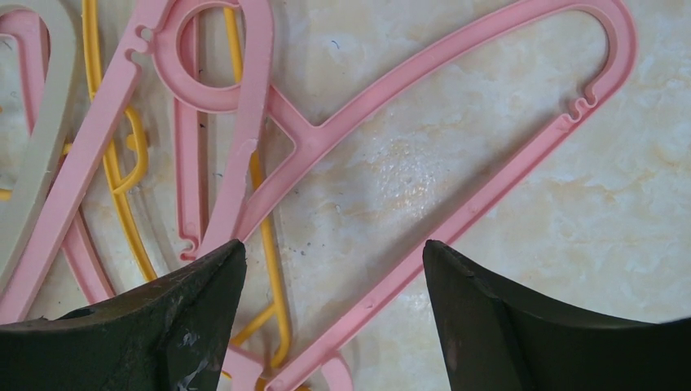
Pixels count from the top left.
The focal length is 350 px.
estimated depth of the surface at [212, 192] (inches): 9.4
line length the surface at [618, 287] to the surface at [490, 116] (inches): 6.2
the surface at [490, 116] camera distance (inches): 9.4
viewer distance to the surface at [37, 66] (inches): 8.7
